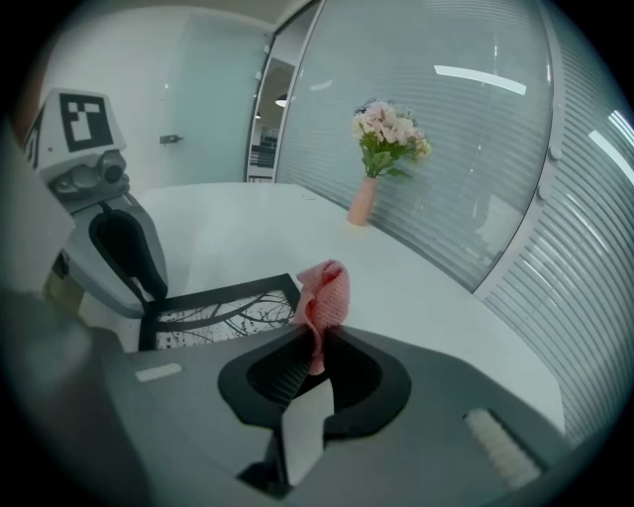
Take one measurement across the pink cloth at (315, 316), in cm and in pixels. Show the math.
True size: about 3.6 cm
Edges: (295, 315), (344, 319)
Size in pixels = sqrt((344 - 295)^2 + (319 - 315)^2) = 49 px
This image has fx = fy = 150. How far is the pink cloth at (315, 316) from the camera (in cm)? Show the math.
Depth = focal length * true size / size in pixels = 150 * 3.6 / 49 = 11.0 cm
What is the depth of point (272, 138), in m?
3.045
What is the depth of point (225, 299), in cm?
12.4
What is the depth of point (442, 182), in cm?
27.4
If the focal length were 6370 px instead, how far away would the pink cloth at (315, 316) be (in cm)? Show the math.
Depth = focal length * true size / size in pixels = 6370 * 3.6 / 49 = 468.0 cm
